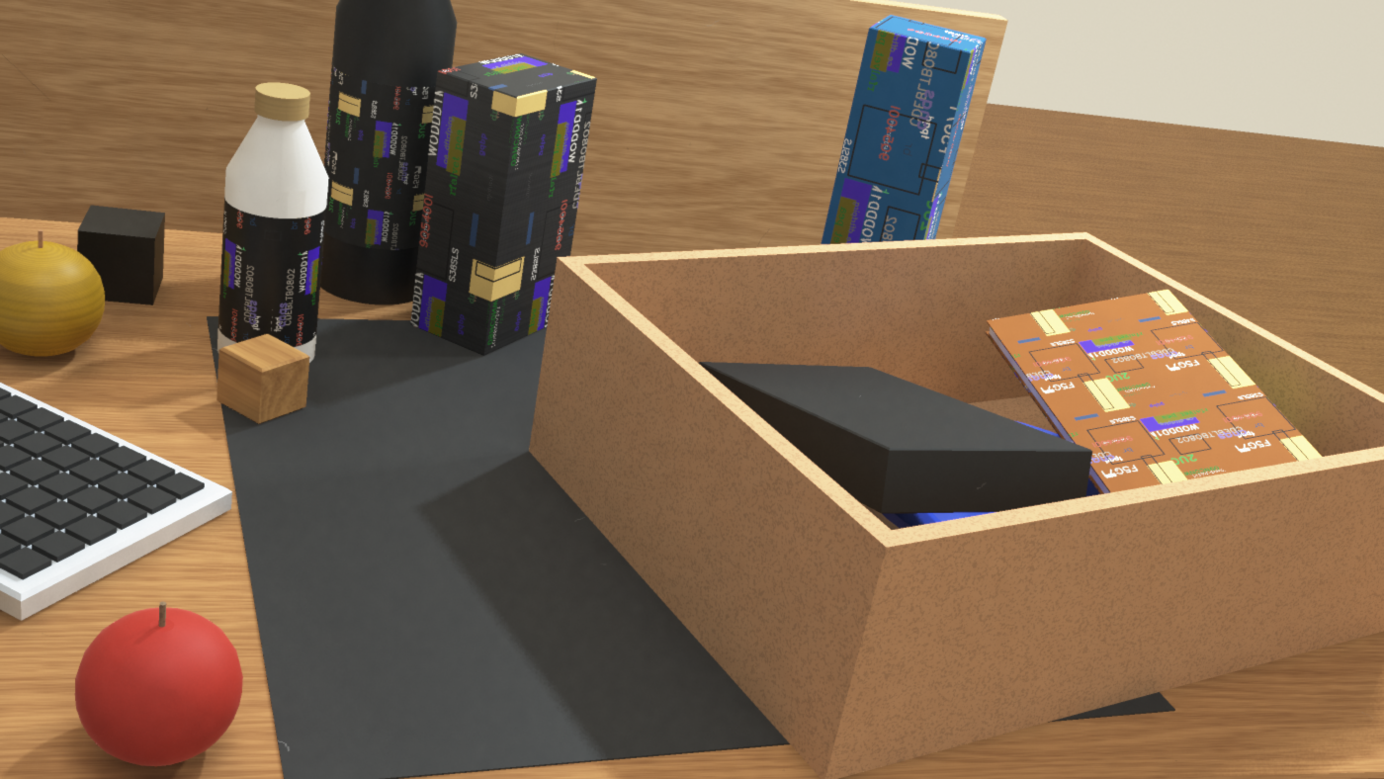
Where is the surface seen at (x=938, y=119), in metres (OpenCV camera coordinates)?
(0.174, -0.191, 1.107)

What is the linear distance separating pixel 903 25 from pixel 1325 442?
0.425m

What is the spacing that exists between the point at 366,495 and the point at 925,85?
0.511 meters

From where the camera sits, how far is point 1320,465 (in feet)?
2.550

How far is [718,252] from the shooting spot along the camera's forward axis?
900mm

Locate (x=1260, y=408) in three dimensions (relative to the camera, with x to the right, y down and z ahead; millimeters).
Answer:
(311, 11, 858)

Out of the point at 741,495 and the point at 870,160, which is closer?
the point at 741,495

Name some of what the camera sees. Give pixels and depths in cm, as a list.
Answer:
- block (262, 378): 86.1 cm

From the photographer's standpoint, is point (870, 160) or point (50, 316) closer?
point (50, 316)

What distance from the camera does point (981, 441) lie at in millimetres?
725

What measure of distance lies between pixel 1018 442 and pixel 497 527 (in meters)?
0.273

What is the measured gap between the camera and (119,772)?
2.006 ft

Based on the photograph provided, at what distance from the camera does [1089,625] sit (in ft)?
2.393

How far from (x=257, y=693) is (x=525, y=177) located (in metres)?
0.407

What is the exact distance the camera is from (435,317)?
1013mm

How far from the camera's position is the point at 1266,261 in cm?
469.5

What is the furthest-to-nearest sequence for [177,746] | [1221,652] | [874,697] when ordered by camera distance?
[1221,652] > [874,697] > [177,746]

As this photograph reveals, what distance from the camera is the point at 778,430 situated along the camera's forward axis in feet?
2.567
